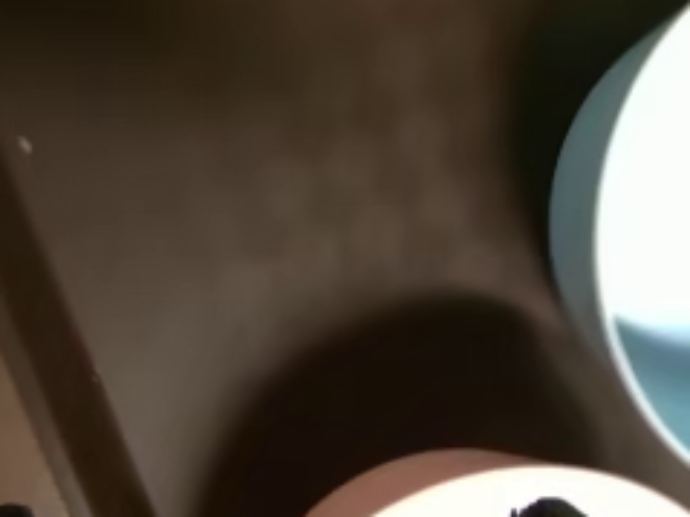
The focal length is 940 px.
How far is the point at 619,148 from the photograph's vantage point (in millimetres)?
180

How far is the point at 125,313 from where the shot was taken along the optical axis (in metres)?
0.210

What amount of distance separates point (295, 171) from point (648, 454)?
116mm

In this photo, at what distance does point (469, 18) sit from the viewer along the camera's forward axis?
22.2cm

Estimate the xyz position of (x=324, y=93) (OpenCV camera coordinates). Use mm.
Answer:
(-5, -38, 216)

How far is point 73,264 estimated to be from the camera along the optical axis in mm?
206

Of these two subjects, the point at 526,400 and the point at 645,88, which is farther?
the point at 526,400

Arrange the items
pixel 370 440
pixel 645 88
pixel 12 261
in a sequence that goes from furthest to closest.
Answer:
1. pixel 370 440
2. pixel 12 261
3. pixel 645 88

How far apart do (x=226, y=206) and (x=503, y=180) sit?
0.220 feet

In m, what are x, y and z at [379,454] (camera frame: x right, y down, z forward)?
(0.008, 0.047, 0.228)

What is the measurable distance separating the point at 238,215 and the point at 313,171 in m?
0.020

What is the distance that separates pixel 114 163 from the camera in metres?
0.206

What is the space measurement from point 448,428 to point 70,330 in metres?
0.093

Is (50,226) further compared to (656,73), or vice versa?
(50,226)

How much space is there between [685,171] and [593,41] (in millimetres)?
40

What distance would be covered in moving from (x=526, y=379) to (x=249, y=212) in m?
0.080

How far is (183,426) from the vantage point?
216 millimetres

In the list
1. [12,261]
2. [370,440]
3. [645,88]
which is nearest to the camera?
[645,88]

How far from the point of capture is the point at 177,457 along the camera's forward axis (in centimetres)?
21.7

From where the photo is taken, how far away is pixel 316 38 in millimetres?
214

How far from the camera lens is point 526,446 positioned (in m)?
0.237

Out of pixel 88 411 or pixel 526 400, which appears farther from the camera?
pixel 526 400

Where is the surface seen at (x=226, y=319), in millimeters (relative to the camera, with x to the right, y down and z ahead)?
(-28, 14, 216)
